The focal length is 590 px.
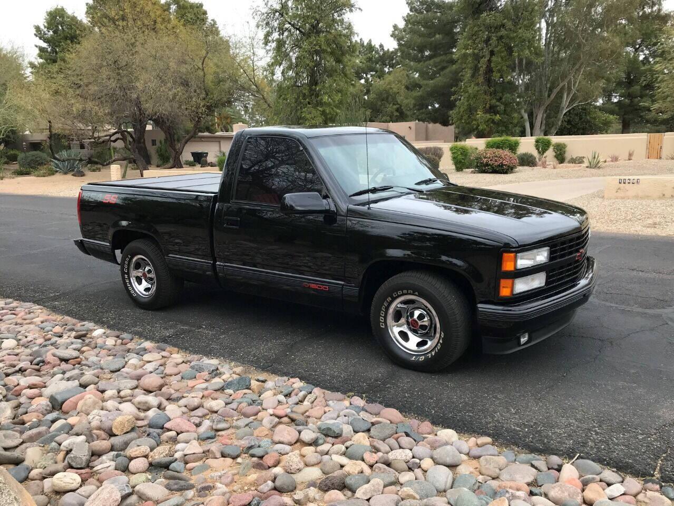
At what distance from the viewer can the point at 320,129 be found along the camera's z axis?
18.5ft

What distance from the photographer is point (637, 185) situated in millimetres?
14703

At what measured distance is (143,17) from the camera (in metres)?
37.6

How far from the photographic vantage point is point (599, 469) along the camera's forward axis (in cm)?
337

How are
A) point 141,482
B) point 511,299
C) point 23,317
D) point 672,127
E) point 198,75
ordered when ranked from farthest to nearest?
point 672,127
point 198,75
point 23,317
point 511,299
point 141,482

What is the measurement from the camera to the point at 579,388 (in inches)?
174

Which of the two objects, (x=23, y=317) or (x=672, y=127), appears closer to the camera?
(x=23, y=317)

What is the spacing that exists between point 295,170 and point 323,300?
120cm

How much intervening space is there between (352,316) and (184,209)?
6.84ft

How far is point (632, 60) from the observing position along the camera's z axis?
48.0 metres

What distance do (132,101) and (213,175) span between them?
23.6 m

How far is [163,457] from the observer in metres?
3.57

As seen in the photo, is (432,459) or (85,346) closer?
(432,459)

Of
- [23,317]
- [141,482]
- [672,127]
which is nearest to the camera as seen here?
[141,482]

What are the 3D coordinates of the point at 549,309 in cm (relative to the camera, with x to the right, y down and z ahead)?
(162, 43, 448)

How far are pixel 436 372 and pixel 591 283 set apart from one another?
1587 mm

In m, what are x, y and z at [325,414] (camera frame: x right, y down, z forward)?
(-0.08, 1.12, 4.10)

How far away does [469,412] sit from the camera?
410 centimetres

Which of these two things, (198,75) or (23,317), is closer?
(23,317)

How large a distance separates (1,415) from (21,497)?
1624 mm

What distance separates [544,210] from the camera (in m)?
4.99

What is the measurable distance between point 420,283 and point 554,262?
1.05 meters

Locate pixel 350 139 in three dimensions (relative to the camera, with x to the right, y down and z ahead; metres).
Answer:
(0.12, -1.07, 5.59)
